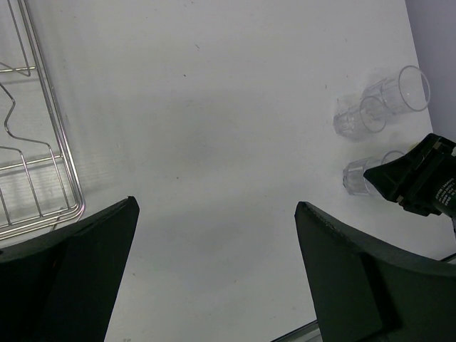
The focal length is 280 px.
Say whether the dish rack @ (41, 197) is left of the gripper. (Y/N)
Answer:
Y
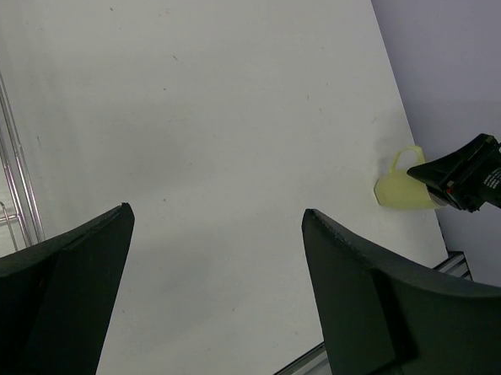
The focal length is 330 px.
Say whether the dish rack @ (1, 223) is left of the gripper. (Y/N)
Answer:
Y
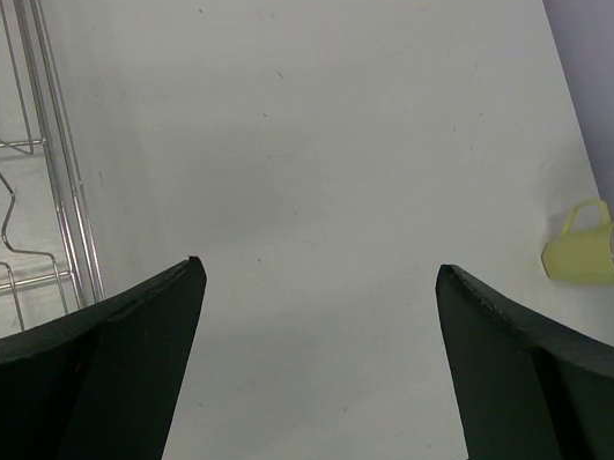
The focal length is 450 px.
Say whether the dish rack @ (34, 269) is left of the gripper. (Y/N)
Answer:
Y
